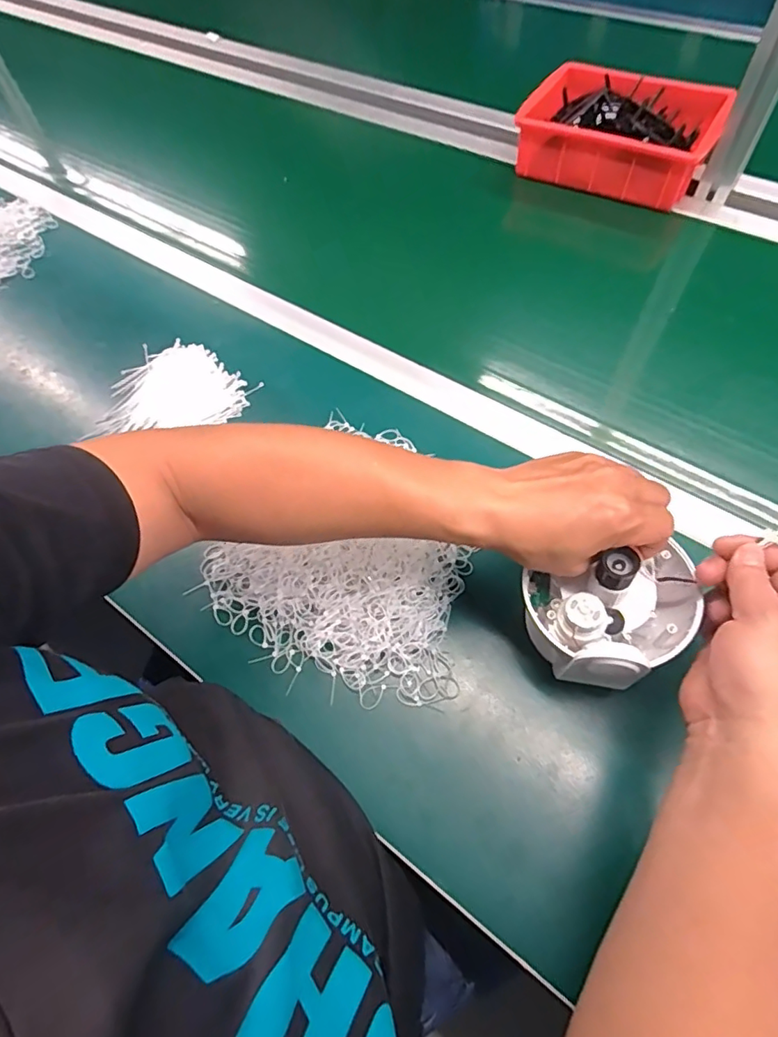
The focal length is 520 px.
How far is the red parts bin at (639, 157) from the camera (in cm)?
71.5
